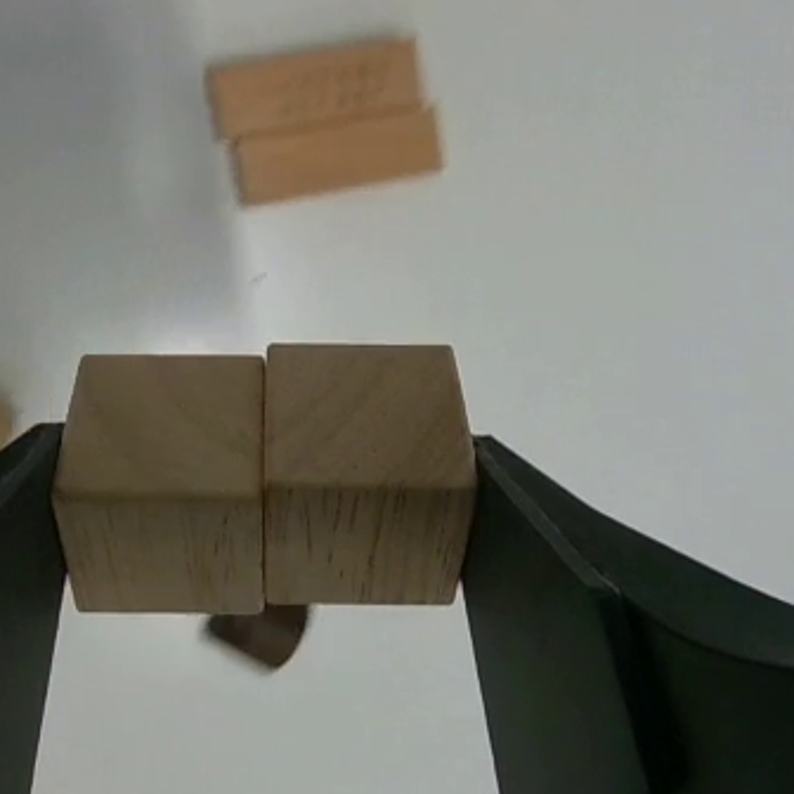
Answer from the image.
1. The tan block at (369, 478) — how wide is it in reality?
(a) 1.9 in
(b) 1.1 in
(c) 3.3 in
(b) 1.1 in
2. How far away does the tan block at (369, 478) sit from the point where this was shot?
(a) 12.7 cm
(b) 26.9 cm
(a) 12.7 cm
